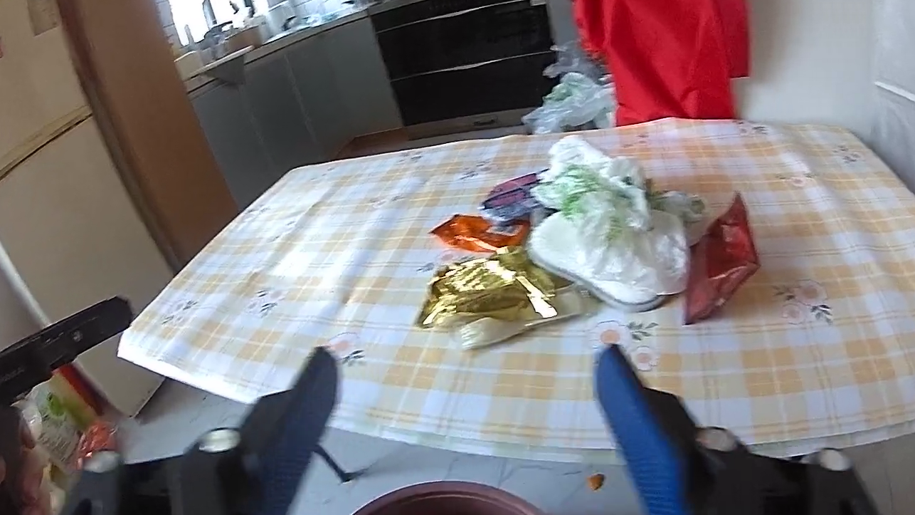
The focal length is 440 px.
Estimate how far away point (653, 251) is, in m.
0.354
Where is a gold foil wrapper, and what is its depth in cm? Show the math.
Position in the image: (501, 285)
Edges: (428, 290), (564, 281)
Apparent span = √((564 - 428)² + (290 - 281)²) = 136 px
Physical span ≈ 13.4 cm
Distance = focal length × physical span / apparent span = 440 × 13.4 / 136 = 43.4 cm
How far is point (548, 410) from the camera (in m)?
0.321
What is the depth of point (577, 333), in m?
0.378
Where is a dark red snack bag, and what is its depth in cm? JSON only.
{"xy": [722, 259], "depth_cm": 33.2}
